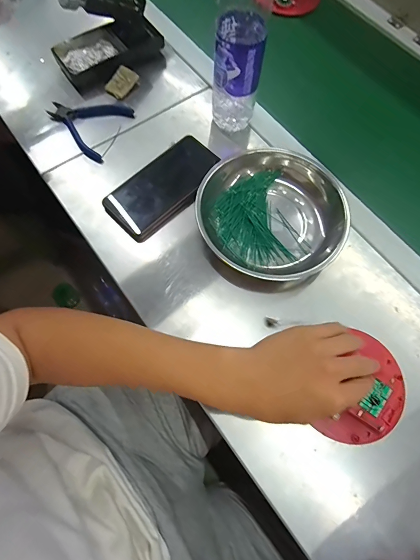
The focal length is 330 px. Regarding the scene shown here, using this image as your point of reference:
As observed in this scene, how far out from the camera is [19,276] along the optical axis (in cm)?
112.6

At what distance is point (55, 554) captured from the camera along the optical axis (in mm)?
240

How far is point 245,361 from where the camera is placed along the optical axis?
12.64 inches

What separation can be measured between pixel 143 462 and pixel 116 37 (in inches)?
25.93

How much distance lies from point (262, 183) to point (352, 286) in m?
0.183

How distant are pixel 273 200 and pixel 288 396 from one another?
0.879 ft

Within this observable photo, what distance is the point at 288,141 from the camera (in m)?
0.518

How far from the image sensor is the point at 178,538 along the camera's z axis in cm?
40.5

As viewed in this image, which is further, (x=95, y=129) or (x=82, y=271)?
(x=82, y=271)

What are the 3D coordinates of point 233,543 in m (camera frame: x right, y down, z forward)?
(0.031, 0.355, 0.450)

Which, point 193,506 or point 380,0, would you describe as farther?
point 380,0

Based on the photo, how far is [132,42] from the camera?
53.4cm

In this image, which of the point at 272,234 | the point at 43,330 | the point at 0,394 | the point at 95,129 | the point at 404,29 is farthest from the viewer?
the point at 404,29

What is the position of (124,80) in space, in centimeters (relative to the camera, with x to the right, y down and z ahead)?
(-13.4, -31.4, 52.7)

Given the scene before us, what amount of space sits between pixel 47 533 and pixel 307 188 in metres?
0.430

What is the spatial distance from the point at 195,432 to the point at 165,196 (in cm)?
33.5

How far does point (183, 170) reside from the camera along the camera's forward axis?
46.2 cm

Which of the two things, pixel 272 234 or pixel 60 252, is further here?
pixel 60 252

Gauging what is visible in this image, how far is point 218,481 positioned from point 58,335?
0.406m

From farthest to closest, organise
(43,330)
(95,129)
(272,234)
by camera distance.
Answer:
1. (95,129)
2. (272,234)
3. (43,330)

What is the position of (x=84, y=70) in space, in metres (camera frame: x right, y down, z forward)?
(-0.195, -0.325, 0.519)

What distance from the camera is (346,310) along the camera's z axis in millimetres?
412

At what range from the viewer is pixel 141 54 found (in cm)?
54.6
